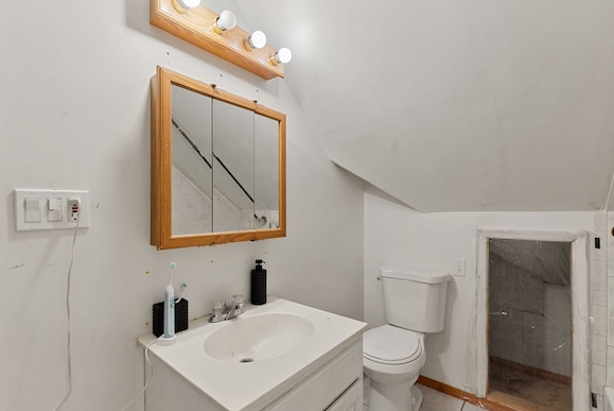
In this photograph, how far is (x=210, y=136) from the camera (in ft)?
3.86

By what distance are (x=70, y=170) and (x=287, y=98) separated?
1.05 meters

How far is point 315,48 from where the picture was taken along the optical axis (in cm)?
143

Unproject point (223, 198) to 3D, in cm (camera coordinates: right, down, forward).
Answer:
(-34, -3, 122)

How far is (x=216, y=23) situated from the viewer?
114 centimetres

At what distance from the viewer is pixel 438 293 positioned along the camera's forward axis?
5.85ft

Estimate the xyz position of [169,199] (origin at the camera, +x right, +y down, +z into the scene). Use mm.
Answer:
(-469, -20, 1015)

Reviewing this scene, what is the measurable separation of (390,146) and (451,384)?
5.13ft

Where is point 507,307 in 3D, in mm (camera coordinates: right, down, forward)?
(1226, 624, 1797)

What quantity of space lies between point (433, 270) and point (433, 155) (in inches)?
30.0

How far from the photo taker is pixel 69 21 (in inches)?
35.0

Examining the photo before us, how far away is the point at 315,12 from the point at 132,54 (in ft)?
2.52

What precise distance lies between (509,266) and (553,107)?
38.3 inches

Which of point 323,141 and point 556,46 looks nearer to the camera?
point 556,46

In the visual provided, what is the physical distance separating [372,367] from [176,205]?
1241 mm

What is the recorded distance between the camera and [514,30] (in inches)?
42.2

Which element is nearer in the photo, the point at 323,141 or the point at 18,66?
the point at 18,66

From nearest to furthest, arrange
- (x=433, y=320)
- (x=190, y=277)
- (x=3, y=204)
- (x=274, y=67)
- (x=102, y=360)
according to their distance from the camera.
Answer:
1. (x=3, y=204)
2. (x=102, y=360)
3. (x=190, y=277)
4. (x=274, y=67)
5. (x=433, y=320)

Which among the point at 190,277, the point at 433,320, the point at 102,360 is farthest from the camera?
the point at 433,320

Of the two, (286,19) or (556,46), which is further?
(286,19)

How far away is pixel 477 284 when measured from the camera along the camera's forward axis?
1.79 metres

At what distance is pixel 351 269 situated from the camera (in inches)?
80.9

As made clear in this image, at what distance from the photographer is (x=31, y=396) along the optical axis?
0.79 meters
